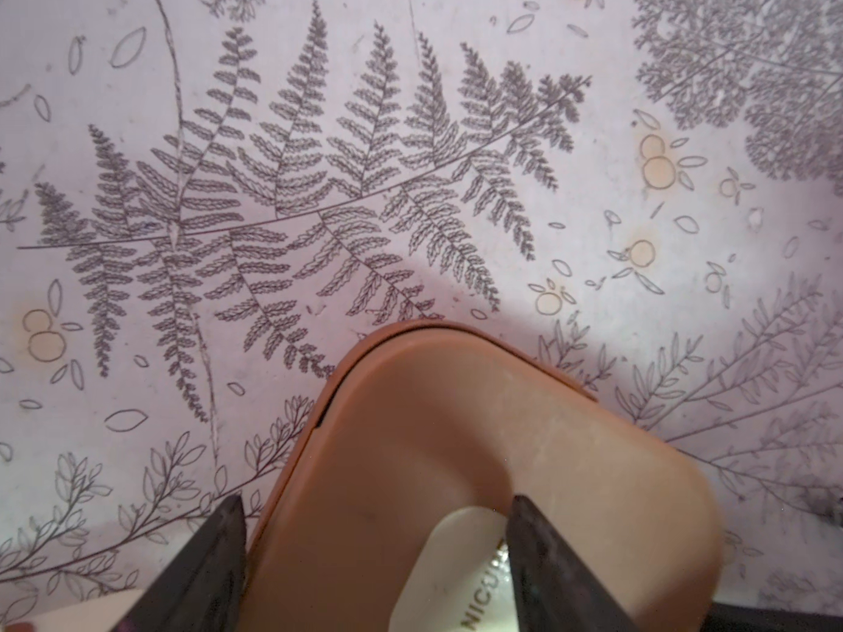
You're trying to reach the cream badge at x=463, y=540. Move left or right? Return JSON. Answer: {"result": "right"}
